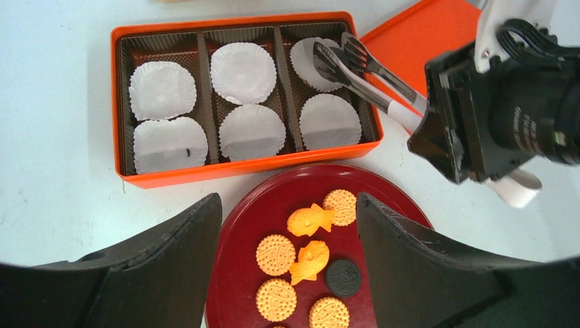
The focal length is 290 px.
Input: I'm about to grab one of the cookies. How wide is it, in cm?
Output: 4.6
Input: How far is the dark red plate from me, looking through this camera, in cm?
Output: 38.4
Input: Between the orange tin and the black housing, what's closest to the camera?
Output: black housing
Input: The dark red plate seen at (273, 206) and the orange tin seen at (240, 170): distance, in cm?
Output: 6.4
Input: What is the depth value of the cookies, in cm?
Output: 35.8
